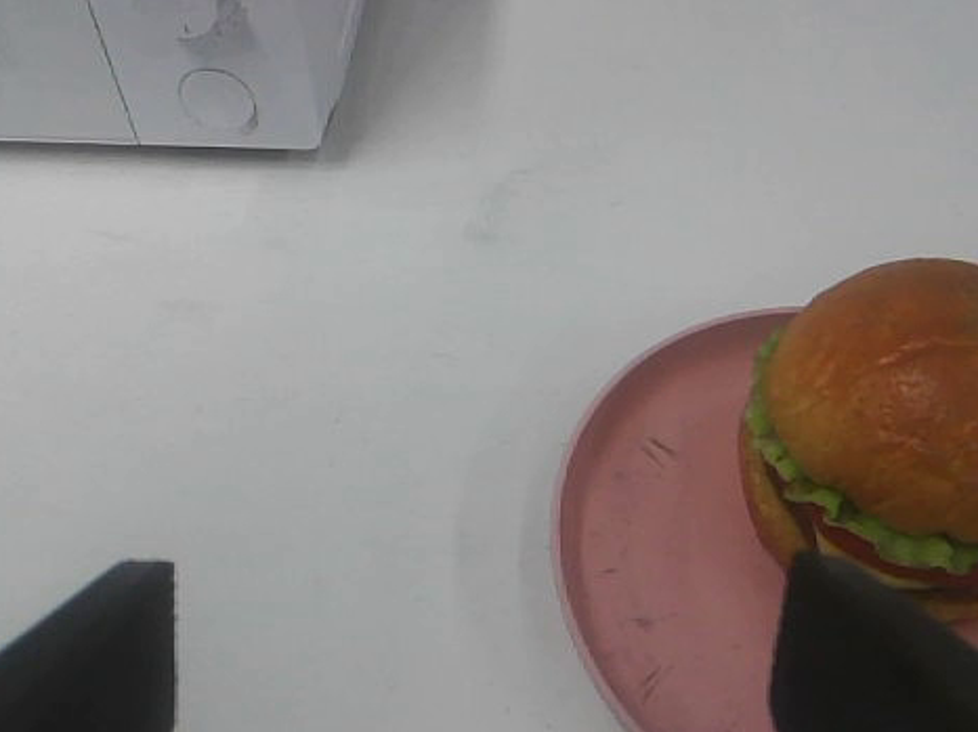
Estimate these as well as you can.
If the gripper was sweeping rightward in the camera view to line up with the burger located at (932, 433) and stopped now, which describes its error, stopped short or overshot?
stopped short
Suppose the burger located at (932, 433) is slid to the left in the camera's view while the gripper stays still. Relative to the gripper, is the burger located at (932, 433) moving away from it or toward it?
toward it
